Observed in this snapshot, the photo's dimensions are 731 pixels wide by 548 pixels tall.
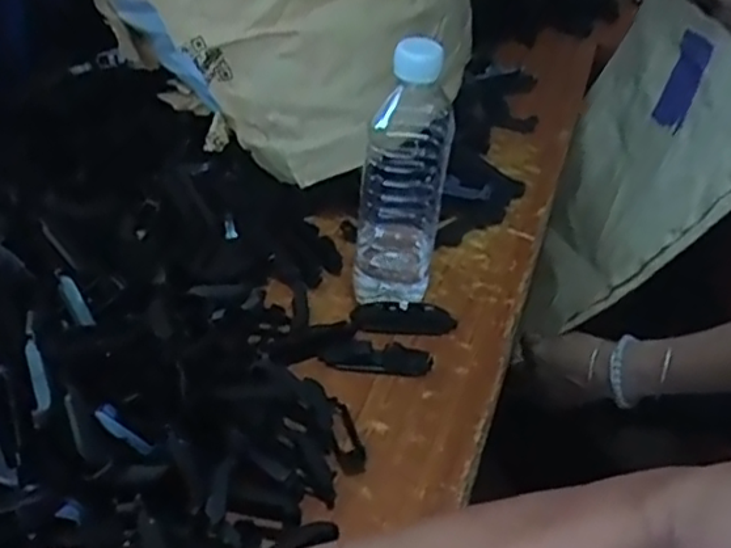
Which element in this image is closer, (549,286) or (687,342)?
(687,342)

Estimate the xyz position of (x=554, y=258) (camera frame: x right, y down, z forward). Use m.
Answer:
(0.215, -0.017, 0.869)

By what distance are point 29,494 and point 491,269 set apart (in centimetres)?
41.0

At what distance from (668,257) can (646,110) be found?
0.798 feet

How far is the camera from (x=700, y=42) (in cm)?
79.6

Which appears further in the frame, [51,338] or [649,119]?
[649,119]

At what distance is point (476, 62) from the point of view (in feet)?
3.011

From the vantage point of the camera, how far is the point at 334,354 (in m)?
0.573

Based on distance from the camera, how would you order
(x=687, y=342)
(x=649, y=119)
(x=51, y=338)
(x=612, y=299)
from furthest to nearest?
(x=649, y=119)
(x=612, y=299)
(x=687, y=342)
(x=51, y=338)

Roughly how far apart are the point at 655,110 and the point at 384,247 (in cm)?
38.6

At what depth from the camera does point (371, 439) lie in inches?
20.66

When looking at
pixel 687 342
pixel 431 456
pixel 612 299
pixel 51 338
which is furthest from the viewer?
pixel 612 299

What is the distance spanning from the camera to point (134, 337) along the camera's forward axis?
1.526 feet

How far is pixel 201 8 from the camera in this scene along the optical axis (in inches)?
24.23

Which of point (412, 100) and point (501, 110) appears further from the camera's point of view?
point (501, 110)

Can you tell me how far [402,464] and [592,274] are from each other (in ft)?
1.272

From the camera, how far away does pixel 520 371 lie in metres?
0.761

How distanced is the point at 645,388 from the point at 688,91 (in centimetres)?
32.4

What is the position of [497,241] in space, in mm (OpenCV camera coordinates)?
(121, -30, 702)

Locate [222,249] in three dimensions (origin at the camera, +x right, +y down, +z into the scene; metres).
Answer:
(-0.121, -0.020, 0.646)

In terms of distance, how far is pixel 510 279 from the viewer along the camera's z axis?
660 mm

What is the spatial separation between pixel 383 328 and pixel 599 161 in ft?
1.433

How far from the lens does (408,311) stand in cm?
60.4
